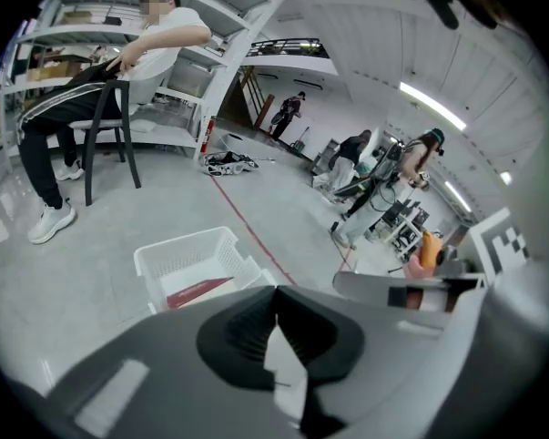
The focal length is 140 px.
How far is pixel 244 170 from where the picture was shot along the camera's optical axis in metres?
1.660

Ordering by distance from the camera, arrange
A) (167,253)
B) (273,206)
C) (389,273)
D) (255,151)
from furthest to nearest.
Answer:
(255,151) → (389,273) → (273,206) → (167,253)

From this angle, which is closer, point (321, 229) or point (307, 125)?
point (321, 229)

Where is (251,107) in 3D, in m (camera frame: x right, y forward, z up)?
(-0.784, 3.880, 3.871)

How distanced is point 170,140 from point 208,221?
0.949m

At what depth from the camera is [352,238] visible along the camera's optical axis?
4.861 ft

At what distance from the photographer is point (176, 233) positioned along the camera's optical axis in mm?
617

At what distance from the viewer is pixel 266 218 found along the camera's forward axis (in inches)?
43.83

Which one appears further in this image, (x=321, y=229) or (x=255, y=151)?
(x=255, y=151)

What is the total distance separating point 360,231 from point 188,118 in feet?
8.305

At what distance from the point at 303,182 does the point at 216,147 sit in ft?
5.640

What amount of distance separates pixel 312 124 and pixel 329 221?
3.776 m

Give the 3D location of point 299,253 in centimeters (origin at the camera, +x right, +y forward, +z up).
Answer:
(18.8, 98.8, -25.2)

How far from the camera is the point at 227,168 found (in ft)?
4.247

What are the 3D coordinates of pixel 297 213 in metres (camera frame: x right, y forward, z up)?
(0.244, 1.453, 0.063)

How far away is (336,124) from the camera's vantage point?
3.429m

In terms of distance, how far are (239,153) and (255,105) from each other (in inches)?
129.67

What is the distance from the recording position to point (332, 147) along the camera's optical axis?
3.636 meters

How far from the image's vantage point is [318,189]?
2.803 metres

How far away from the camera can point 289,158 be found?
10.452 ft

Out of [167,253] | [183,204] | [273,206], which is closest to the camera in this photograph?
[167,253]

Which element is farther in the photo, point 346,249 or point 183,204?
point 346,249

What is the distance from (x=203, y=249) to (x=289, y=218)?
90.3 centimetres
